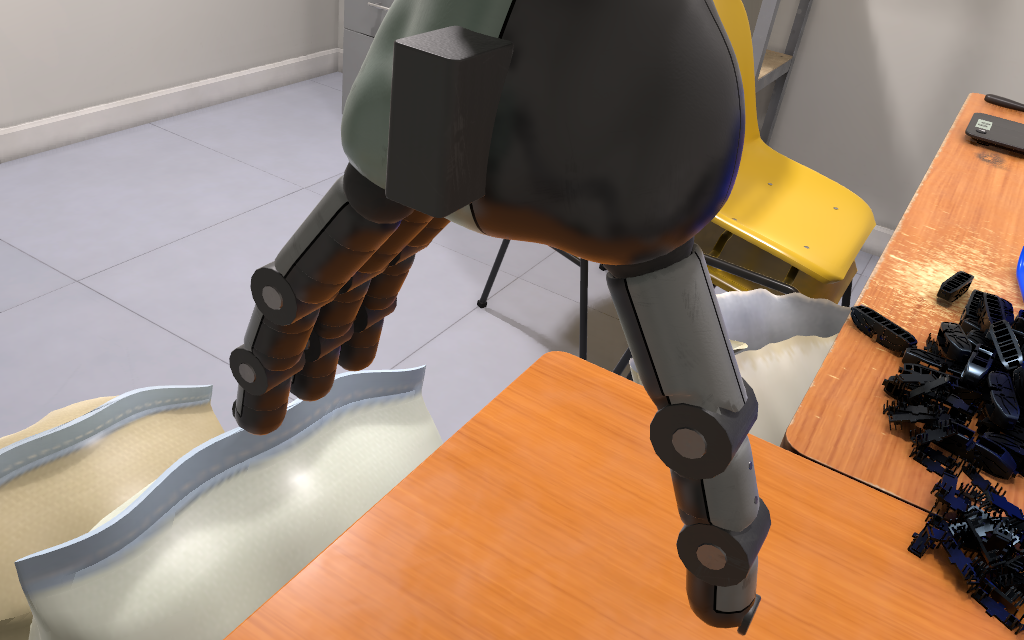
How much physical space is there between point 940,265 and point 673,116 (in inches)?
39.26

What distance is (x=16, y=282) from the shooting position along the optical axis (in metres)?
2.060

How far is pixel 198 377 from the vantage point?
1.848 meters

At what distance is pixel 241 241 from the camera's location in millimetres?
2367

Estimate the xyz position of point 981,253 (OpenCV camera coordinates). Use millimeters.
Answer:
(598, -85, 1083)

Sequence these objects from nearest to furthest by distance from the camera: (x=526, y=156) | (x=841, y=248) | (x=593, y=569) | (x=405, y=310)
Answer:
(x=526, y=156), (x=593, y=569), (x=841, y=248), (x=405, y=310)

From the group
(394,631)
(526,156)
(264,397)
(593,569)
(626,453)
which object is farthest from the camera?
(626,453)

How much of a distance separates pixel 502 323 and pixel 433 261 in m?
0.348

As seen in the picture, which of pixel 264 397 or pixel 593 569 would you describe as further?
pixel 593 569

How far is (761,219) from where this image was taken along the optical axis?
163.7 centimetres

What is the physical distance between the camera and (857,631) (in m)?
0.547

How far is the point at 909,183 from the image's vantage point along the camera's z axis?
106.35 inches

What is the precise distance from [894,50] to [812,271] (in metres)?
1.470

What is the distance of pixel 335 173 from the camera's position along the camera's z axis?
2828 millimetres

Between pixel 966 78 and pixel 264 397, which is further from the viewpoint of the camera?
pixel 966 78

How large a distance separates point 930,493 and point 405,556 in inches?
16.01

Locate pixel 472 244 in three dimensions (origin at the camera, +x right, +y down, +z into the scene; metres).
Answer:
(-0.118, -0.225, 2.533)

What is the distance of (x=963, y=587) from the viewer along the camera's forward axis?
1.940ft

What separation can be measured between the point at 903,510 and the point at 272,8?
3199mm

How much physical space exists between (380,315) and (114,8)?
2890mm

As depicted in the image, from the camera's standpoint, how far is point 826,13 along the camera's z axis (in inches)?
103.39

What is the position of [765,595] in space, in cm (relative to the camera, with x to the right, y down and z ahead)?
(16.8, 18.2, 56.2)
